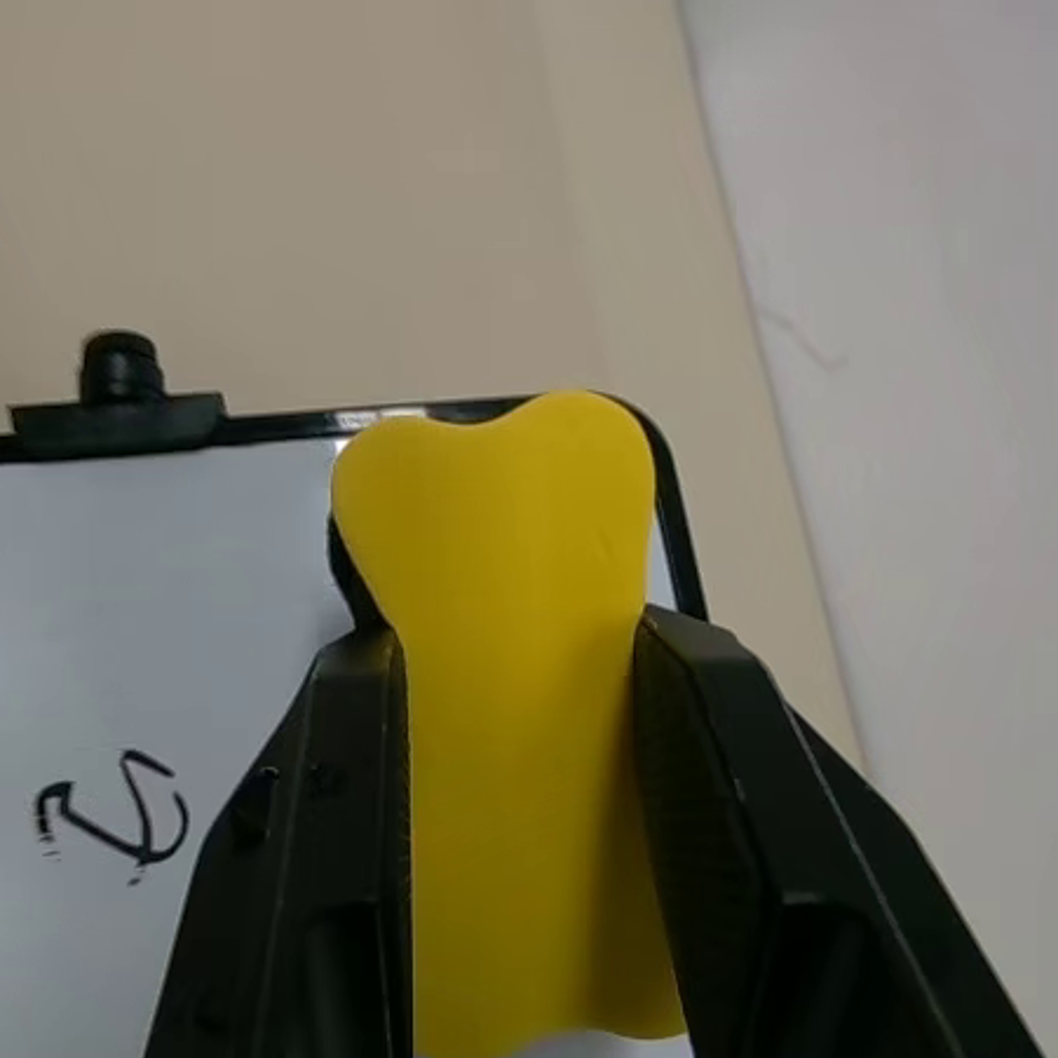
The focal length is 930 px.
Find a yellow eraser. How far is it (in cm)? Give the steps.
Location: (512, 707)
Edge pixels: (485, 420), (578, 1030)
Apparent size = sqrt((578 - 485)**2 + (1030 - 420)**2) = 617 px
Real size ~ 6.1 cm
Depth = focal length * real size / apparent size = 930 * 6.1 / 617 = 9.2 cm
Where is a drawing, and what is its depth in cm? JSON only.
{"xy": [113, 817], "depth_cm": 12.8}
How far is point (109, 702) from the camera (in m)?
0.132
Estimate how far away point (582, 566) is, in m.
0.096
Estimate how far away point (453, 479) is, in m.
0.096
